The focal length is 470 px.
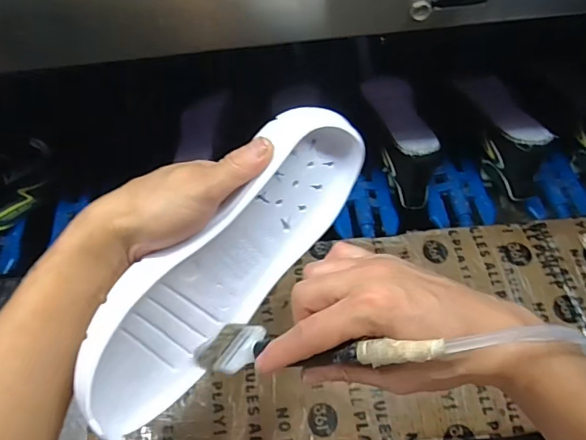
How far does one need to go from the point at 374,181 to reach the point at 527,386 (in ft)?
1.599

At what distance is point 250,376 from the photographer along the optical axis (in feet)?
1.801

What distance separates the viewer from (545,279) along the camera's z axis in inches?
24.01

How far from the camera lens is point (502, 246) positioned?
24.78 inches

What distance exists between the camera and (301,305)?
0.301m

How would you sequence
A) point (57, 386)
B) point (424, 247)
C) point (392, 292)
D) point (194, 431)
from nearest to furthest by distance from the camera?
point (392, 292), point (57, 386), point (194, 431), point (424, 247)

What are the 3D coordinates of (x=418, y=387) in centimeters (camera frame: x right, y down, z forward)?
(7.1, 9.5, 27.1)

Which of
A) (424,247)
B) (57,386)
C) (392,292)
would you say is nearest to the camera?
(392,292)

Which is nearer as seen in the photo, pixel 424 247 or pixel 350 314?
pixel 350 314

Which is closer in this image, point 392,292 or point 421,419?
point 392,292

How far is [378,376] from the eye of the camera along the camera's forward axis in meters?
0.280

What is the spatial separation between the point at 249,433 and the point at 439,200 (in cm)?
42.1

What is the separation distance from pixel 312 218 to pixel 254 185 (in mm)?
65

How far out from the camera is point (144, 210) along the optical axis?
0.293 meters

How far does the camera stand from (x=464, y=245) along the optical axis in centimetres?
63.0

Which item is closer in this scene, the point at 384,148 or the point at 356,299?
the point at 356,299

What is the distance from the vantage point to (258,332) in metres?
0.341

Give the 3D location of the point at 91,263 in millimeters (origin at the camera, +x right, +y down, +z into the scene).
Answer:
(-130, 28, 297)

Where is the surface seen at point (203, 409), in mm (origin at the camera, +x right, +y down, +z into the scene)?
(-103, 216, 533)

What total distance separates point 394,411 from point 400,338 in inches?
12.32

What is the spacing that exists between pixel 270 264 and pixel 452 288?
141mm

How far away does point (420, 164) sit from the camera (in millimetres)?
671

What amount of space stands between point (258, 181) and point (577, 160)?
0.641 m
